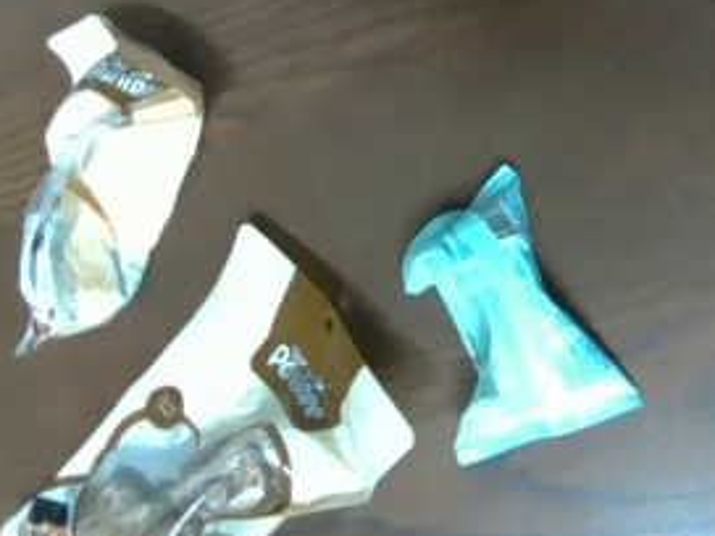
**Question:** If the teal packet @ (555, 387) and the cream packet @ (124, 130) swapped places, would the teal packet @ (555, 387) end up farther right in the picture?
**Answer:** no

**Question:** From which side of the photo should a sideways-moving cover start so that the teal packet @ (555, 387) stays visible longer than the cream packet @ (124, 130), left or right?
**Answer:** left

